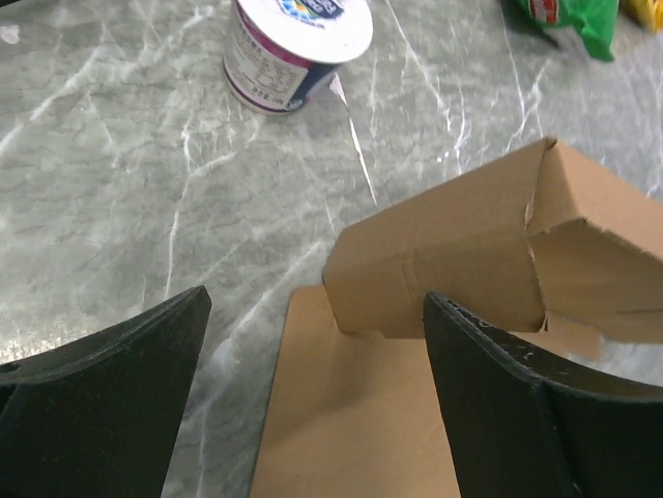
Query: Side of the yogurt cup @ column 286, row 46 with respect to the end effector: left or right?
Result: Left.
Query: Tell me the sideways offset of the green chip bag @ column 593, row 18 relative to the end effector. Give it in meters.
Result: Right by 0.25 meters.
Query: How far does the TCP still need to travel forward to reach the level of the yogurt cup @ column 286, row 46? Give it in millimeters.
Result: 102 millimeters.
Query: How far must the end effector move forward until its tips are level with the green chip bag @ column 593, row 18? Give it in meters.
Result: 0.34 meters.
